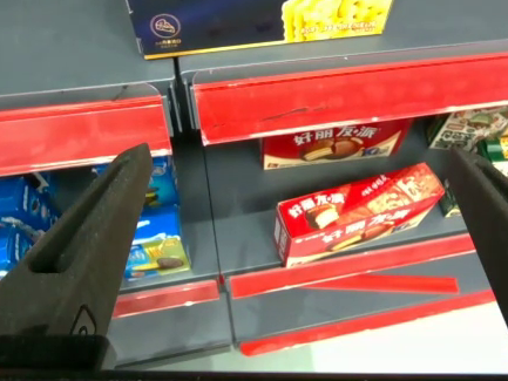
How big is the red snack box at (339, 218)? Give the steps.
True size ≈ 24.9 cm
Opposite edges: (275, 237), (443, 190)
Size in pixels = √((443 − 275)² + (237 − 190)²) = 174 px
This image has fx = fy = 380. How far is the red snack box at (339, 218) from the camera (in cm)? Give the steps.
Depth = focal length × true size / size in pixels = 380 × 24.9 / 174 = 54.4 cm
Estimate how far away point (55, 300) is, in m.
0.068
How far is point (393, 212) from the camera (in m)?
0.531
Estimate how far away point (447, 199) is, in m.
0.601
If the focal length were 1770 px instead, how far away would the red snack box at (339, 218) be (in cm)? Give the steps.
Depth = focal length × true size / size in pixels = 1770 × 24.9 / 174 = 253.3 cm
